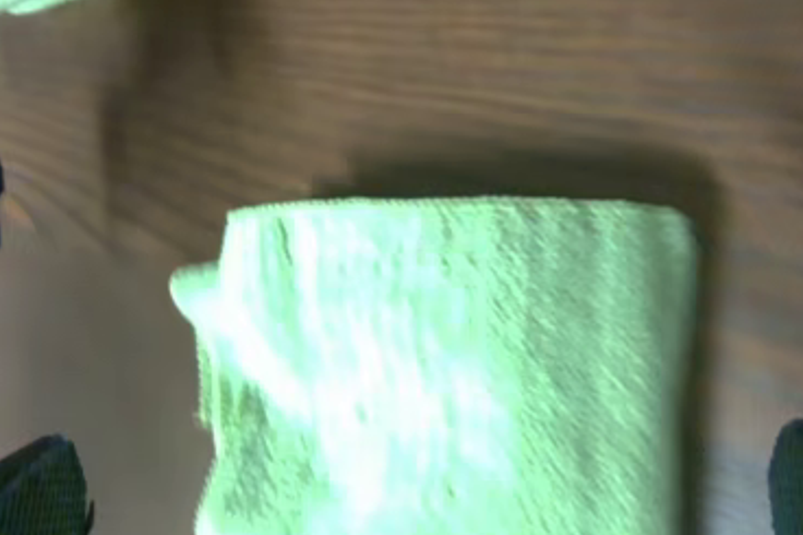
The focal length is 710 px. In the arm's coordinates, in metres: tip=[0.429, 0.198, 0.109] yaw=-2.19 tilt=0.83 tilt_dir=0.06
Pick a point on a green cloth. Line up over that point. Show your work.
Green cloth: pixel (444, 337)
Where the gripper would land: (627, 427)
Error right in the picture ~ -0.043 m
Error up in the picture ~ 0.022 m
Picture right, in the arm's axes = (cos(yaw), sin(yaw)) = (cos(-2.19), sin(-2.19)) = (-0.580, -0.814)
Picture up, in the arm's axes = (-sin(yaw), cos(yaw)) = (0.814, -0.580)
Move = error right * picture right + error up * picture up = -0.043 * (-0.580, -0.814) + 0.022 * (0.814, -0.580) = (0.043, 0.022) m
Goal = tip + move = (0.429, 0.198) + (0.043, 0.022) = (0.472, 0.220) m
Length of the move = sqrt(0.043**2 + 0.022**2) = 0.048 m
Lined up already (within 0.02 m)? 0.048 >= 0.02, so no
